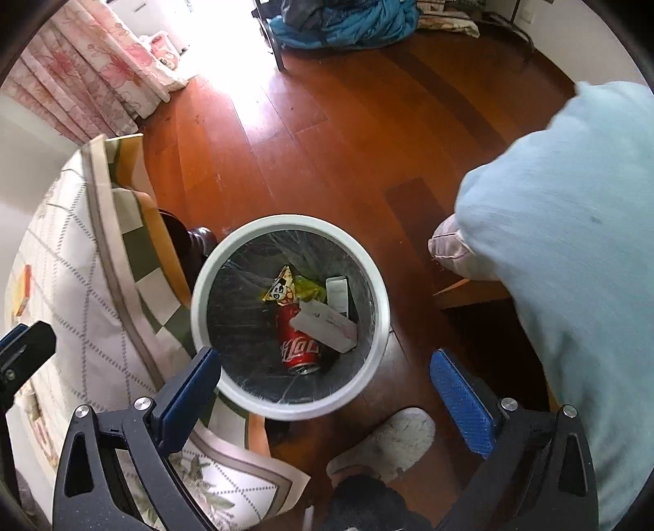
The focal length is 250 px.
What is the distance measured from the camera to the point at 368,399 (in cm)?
48.9

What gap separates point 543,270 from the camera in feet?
0.269

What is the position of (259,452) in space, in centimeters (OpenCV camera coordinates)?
(-10.0, 26.5, 30.5)

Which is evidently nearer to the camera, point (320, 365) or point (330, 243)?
point (330, 243)

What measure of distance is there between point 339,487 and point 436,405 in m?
0.276

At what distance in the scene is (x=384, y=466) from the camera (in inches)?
14.82

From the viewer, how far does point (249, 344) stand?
0.366m

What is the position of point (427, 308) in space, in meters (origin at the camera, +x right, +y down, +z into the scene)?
(0.217, 0.067, 0.505)

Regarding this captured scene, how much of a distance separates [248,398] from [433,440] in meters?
0.445

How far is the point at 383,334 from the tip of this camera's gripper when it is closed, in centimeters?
14.1

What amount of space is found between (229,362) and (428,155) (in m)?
0.636

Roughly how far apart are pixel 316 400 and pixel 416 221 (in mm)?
437

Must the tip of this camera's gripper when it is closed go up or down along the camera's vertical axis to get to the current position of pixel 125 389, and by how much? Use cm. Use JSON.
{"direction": "down", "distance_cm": 7.9}

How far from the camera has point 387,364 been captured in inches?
19.57

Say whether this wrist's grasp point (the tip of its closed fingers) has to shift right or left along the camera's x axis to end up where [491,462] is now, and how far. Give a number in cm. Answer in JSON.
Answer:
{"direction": "right", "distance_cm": 4.2}

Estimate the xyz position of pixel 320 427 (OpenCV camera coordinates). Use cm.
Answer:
(-1.2, 33.4, 48.9)

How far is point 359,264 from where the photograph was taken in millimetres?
278

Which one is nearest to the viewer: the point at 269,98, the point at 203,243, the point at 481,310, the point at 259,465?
the point at 259,465

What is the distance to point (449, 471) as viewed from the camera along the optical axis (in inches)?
16.68

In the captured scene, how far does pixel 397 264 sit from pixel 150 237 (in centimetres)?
48.2

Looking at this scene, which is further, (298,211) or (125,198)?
(298,211)

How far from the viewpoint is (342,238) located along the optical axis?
0.278 metres

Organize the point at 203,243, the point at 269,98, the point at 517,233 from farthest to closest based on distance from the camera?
the point at 269,98 → the point at 203,243 → the point at 517,233

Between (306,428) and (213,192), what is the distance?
649 mm

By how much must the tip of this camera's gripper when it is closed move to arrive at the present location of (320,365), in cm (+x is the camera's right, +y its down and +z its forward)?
(-0.9, 9.8, 23.9)

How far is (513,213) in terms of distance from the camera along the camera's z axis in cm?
10.0
